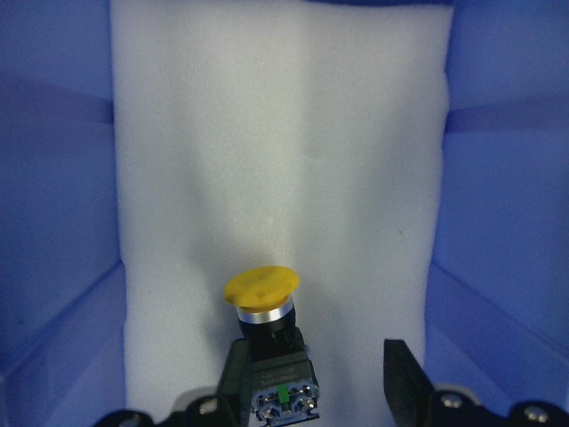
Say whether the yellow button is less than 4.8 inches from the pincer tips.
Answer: Yes.
